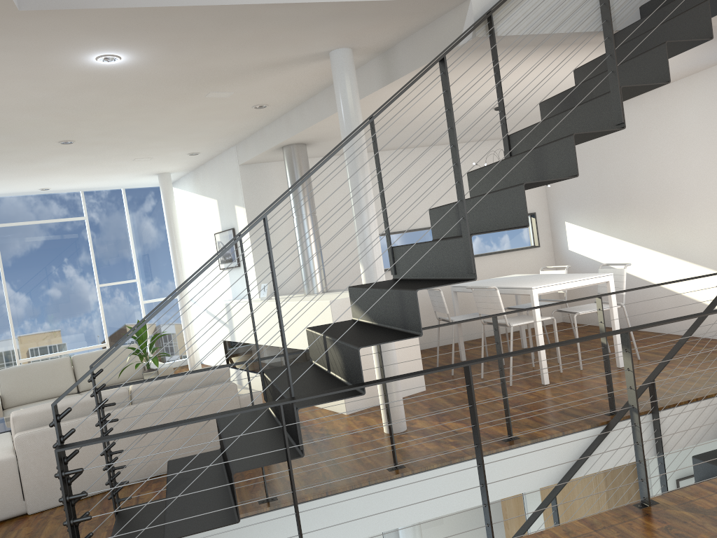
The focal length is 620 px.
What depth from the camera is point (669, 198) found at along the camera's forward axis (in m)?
5.49

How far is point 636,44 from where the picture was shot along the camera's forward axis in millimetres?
2997

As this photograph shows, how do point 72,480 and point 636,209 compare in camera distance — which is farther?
point 636,209

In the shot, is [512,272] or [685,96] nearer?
[685,96]

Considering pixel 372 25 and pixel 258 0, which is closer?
pixel 258 0

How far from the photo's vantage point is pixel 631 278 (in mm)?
6108

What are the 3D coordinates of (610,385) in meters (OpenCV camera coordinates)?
(1.48, 0.59, 3.65)

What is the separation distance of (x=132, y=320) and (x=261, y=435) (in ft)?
20.1

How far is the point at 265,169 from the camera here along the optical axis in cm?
632

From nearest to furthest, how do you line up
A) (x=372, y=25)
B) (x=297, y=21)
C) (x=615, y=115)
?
(x=615, y=115) < (x=297, y=21) < (x=372, y=25)

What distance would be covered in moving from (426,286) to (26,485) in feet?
8.38

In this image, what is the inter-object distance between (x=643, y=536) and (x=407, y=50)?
290cm

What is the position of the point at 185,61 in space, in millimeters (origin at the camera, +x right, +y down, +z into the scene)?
(-1009, -1303, 3613)

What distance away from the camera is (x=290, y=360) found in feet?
17.1

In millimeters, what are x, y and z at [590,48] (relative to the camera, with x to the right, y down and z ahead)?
(1438, -1465, 3845)

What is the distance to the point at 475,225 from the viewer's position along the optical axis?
9.09 feet

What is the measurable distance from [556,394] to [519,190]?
230 cm

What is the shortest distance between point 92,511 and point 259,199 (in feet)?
12.0

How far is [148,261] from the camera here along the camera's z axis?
8.16 meters

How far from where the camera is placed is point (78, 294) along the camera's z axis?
7689 mm

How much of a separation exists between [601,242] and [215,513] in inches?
212

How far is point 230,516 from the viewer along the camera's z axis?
2119 millimetres

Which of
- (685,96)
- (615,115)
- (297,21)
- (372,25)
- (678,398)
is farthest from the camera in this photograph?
(685,96)
